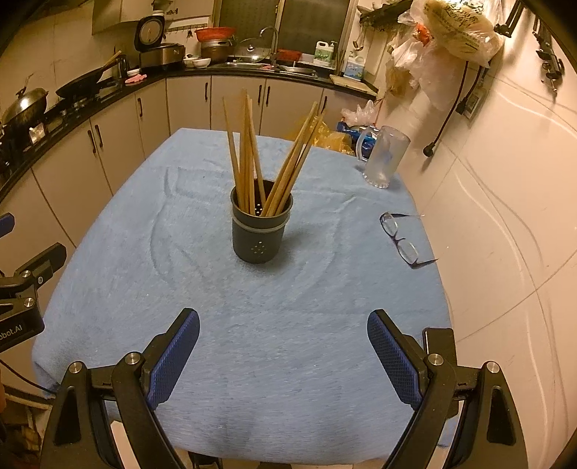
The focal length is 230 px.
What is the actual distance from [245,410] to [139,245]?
0.30 meters

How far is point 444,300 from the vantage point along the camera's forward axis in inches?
14.45

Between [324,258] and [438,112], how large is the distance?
68.9 centimetres

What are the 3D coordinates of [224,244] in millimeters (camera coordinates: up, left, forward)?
(-16, 103, 363)

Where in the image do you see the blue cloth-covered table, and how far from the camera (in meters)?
(213, 296), 0.301 meters

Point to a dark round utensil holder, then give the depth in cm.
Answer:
[261,232], 29.7 cm

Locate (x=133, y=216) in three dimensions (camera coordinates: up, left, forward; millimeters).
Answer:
(39, 297, 365)

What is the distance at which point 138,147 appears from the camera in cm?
115.2

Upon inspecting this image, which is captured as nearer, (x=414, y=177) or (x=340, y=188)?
(x=340, y=188)

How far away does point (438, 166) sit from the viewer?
0.60 meters

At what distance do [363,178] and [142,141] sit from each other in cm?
137.1

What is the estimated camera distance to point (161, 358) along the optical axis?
6.5 cm

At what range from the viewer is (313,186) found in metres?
0.51

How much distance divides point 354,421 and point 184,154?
0.65 m

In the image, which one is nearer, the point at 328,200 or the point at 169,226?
the point at 169,226

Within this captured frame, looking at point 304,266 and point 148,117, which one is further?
point 148,117

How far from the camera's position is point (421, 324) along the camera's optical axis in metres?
0.32

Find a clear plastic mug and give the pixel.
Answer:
(384, 156)

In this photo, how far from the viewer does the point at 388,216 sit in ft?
1.63

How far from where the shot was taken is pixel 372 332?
0.333 ft
